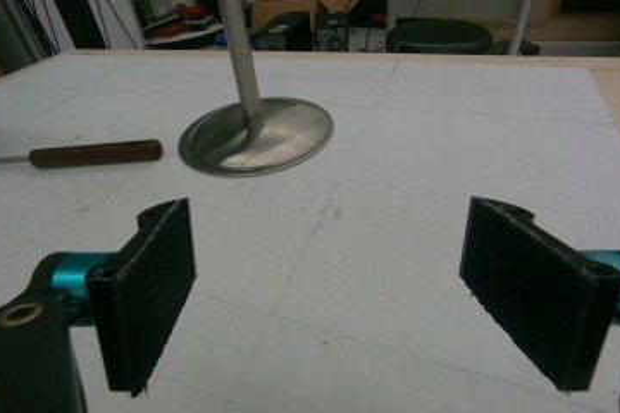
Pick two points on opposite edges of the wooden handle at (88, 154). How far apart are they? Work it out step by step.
Real span ≈ 12.5 cm
Opposite edges: (29, 159), (160, 149)
Span in pixels = sqrt((160 - 29)^2 + (159 - 149)^2) = 131 px
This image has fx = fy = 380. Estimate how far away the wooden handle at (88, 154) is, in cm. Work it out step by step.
Distance from the camera = focal length * real span / span in pixels = 380 * 12.5 / 131 = 36.3 cm
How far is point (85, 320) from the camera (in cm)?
7.0
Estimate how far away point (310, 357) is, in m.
0.180
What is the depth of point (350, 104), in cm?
38.4
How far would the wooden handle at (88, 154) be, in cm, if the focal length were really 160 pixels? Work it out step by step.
Distance from the camera = focal length * real span / span in pixels = 160 * 12.5 / 131 = 15.3 cm
